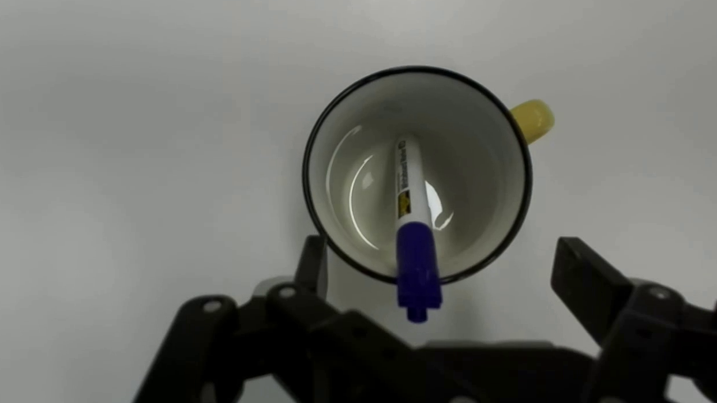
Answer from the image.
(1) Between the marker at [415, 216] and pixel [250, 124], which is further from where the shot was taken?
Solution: Pixel [250, 124]
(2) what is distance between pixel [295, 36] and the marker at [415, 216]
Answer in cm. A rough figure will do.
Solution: 17cm
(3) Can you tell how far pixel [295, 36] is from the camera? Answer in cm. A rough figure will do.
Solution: 28cm
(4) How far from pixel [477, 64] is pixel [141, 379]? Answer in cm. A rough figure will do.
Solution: 29cm
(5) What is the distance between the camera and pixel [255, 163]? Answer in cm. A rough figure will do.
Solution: 27cm
